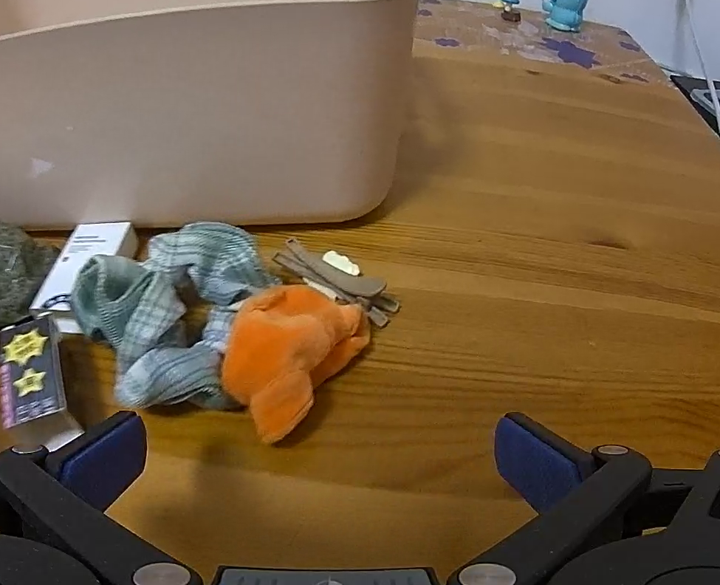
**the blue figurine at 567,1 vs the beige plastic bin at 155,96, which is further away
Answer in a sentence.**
The blue figurine, it's more distant.

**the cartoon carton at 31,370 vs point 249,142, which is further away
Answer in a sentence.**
Point 249,142, it's more distant.

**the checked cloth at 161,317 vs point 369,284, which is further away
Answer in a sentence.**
Point 369,284, it's more distant.

